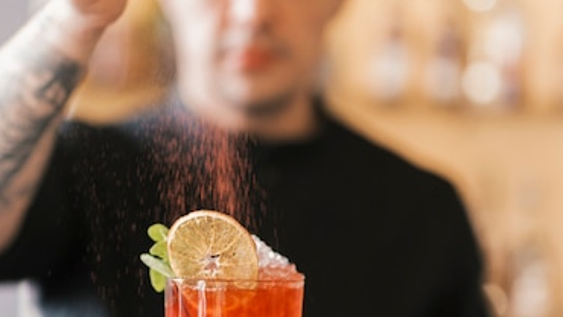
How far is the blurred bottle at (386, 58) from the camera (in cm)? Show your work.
Opposite edges: (393, 13), (393, 102)
True span ~ 24.9 cm
Span in pixels = 102 - 13 = 89 px
Focal length ~ 1260 px
Distance from the camera = focal length * true span / span in pixels = 1260 * 24.9 / 89 = 352.5 cm
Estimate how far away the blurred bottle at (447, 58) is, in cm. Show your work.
Opposite edges: (448, 22), (445, 106)
True span ~ 23.8 cm
Span in pixels = sqrt((448 - 445)**2 + (106 - 22)**2) = 84 px
Distance from the camera = focal length * true span / span in pixels = 1260 * 23.8 / 84 = 357.0 cm
